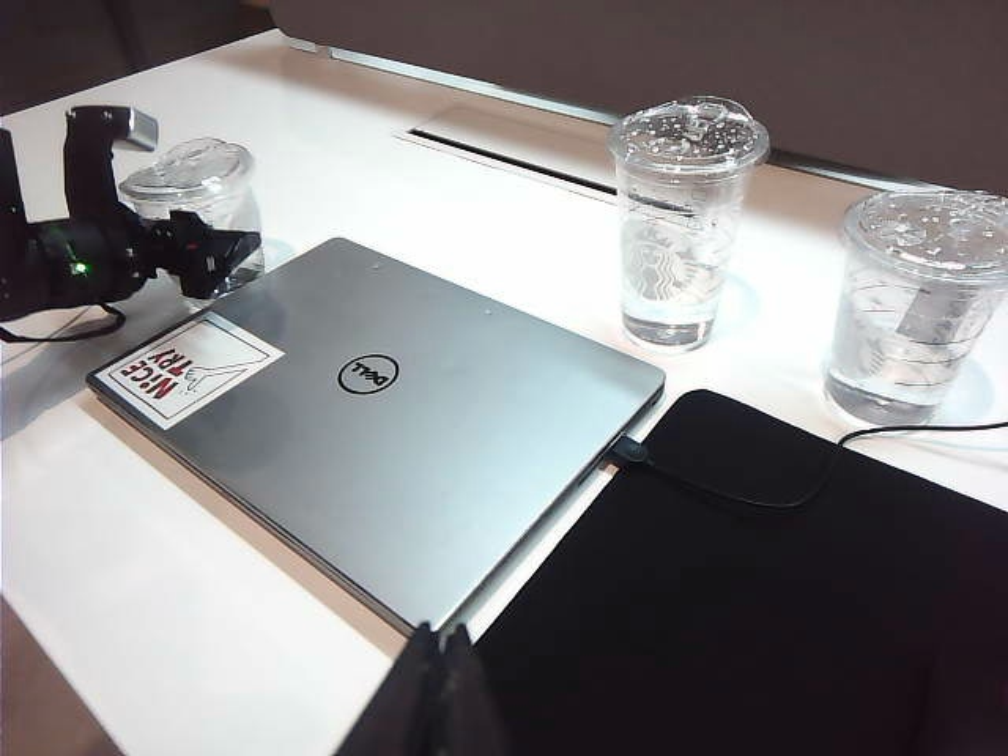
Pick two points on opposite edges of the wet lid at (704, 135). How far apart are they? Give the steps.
Physical size ≈ 9.3 cm
Endpoints: (610, 135), (767, 135)
Size in the image = 767 − 610 = 157 px
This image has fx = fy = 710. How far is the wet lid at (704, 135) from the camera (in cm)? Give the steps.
Depth = focal length × physical size / size in the image = 710 × 9.3 / 157 = 42.1 cm
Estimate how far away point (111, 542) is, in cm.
39.8
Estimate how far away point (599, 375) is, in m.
0.460
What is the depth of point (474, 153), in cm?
78.3
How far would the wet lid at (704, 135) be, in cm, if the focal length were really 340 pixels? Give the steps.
Depth = focal length × physical size / size in the image = 340 × 9.3 / 157 = 20.1 cm
